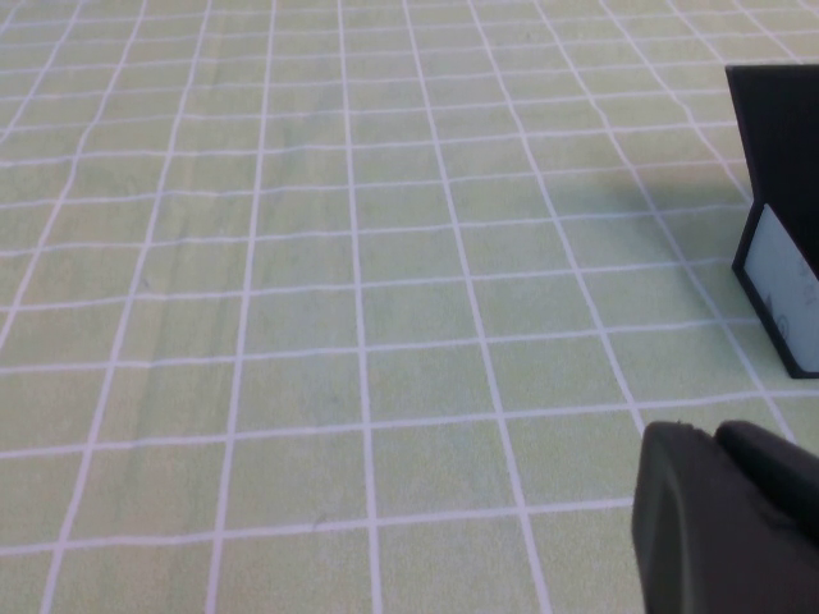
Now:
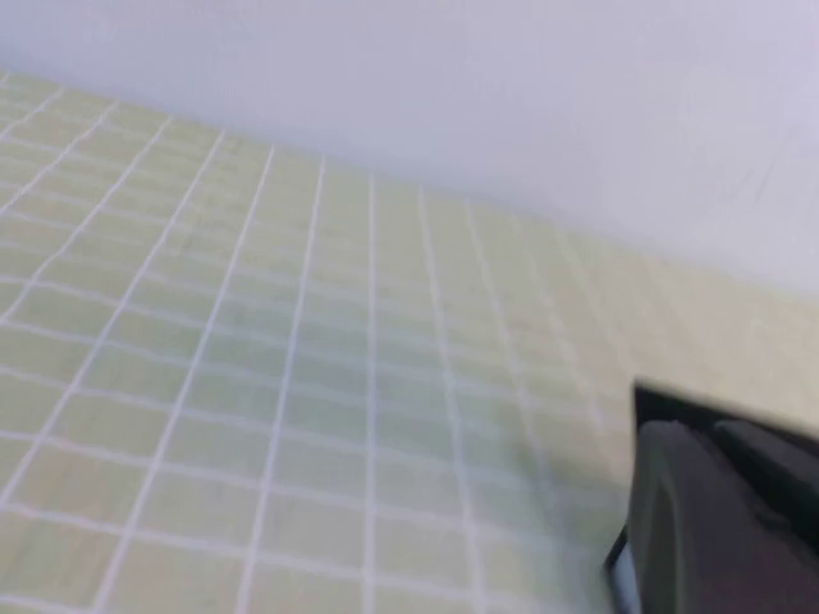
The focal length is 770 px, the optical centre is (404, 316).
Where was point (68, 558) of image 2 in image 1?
[188, 398]
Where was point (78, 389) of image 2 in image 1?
[153, 246]
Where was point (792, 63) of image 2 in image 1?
out of view
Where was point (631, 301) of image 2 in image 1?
out of view
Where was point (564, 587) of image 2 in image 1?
[691, 305]
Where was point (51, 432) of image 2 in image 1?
[140, 292]
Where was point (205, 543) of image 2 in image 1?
[312, 354]
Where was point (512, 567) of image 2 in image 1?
[630, 300]
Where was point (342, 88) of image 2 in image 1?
out of view
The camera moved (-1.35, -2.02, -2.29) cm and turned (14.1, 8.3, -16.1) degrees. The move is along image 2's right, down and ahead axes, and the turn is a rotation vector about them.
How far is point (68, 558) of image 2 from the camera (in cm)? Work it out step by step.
Same point in image 1: (188, 398)
Lens distortion: small
Corrected for the turn = (188, 398) rotated by (-14.1, -8.3, 16.1) degrees = (4, 518)
Shift in x = 4 - 68 = -64 px
Pixels from centre = 4 - 404 = -400 px
Depth = (focal length · move right - pixels from centre · move ahead) / shift = (770 · (-1.35) - (-400) · (-2.29)) / (-64) = (-1039.5 - 916) / (-64) = -1955.5 / (-64) = 30.6 cm
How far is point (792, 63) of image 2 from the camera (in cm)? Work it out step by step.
Same point in image 1: out of view, so can't triangulate
Depth by eye ≈ 70.5 cm
